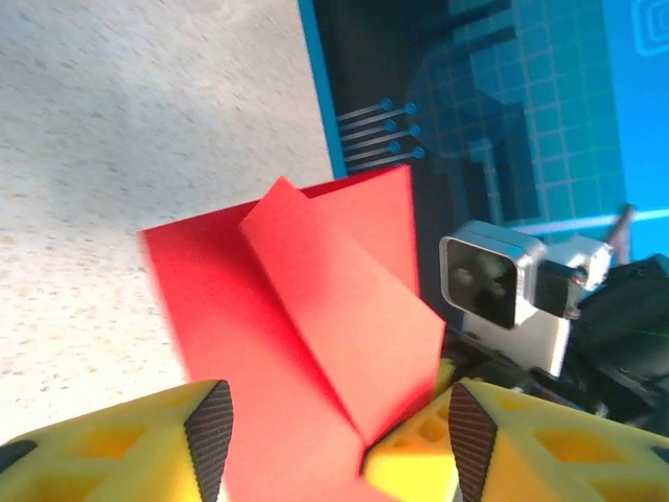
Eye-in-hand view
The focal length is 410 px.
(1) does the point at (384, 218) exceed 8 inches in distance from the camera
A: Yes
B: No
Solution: B: No
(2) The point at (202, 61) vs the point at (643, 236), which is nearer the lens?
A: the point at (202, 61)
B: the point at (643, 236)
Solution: A: the point at (202, 61)
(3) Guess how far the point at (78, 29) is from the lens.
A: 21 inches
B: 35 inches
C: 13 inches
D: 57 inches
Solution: C: 13 inches
